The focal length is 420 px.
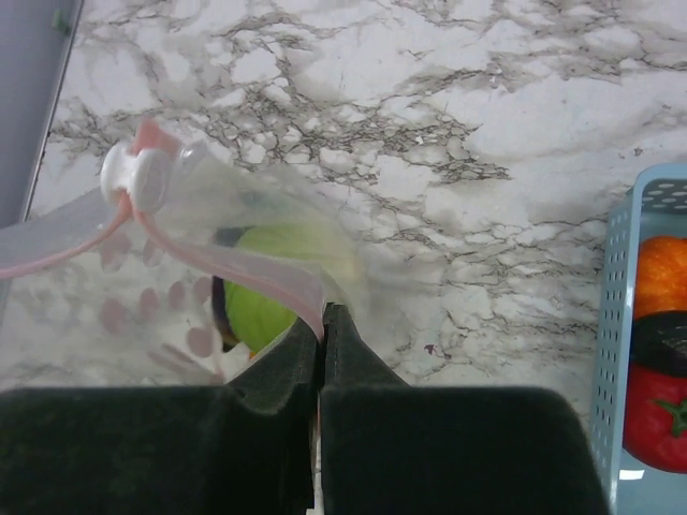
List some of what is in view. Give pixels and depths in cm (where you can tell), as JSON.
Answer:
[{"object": "basket", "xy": [628, 322], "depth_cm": 27.1}, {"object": "tomato", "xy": [657, 423], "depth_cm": 27.6}, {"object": "white slider", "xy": [135, 177]}]

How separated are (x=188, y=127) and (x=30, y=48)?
0.269m

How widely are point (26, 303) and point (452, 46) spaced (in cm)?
57.1

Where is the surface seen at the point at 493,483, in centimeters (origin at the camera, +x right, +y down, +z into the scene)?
(1.0, 1.5, 2.8)

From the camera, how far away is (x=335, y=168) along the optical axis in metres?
0.423

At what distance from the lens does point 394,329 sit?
39.4 cm

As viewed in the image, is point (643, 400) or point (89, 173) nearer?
point (643, 400)

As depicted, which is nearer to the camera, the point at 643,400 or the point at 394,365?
the point at 643,400

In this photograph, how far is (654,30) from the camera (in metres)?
0.359

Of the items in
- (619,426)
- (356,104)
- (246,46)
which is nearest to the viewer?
(619,426)

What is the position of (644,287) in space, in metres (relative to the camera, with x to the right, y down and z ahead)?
(0.212, 0.019, 0.296)

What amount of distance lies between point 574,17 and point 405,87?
0.161 metres

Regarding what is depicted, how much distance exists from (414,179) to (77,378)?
44.1cm

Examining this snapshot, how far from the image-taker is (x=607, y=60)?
0.366 m

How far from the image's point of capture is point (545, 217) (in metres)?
0.368

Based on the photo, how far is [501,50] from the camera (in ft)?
1.281

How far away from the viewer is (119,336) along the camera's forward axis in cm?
47.2

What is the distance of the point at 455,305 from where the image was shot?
381 millimetres
